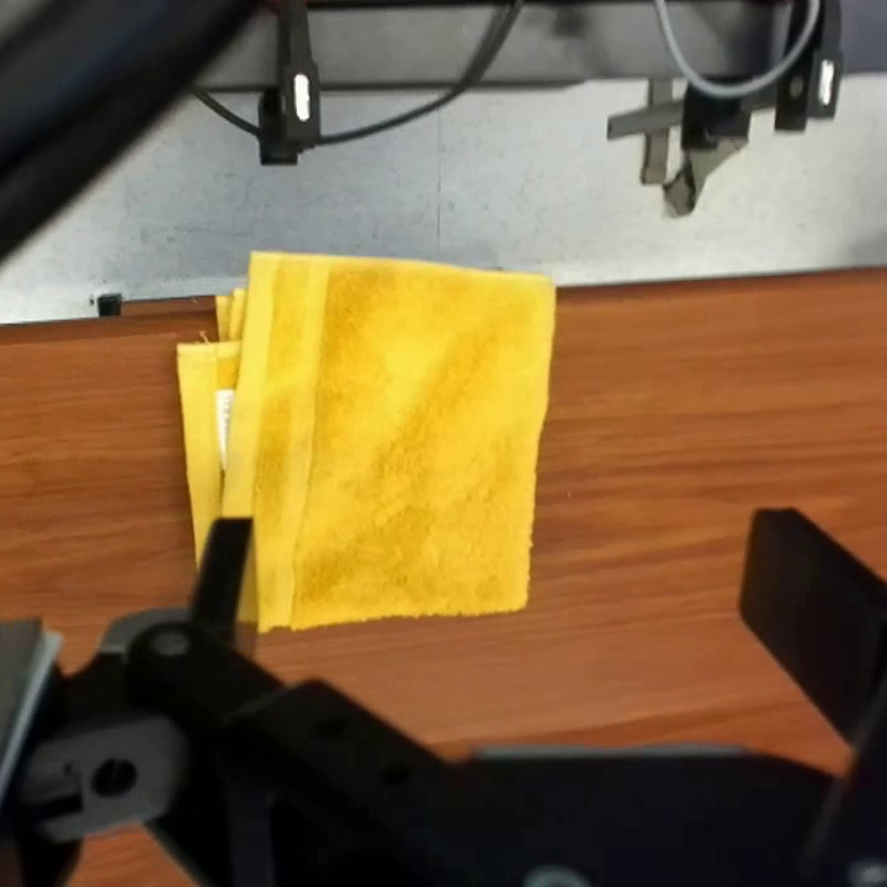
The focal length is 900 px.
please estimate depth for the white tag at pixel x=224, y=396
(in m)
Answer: 0.409 metres
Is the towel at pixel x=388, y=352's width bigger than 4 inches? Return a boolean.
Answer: true
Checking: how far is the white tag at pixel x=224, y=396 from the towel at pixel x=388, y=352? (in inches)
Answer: 3.0 inches
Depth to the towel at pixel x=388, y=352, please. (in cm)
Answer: 41.5 centimetres
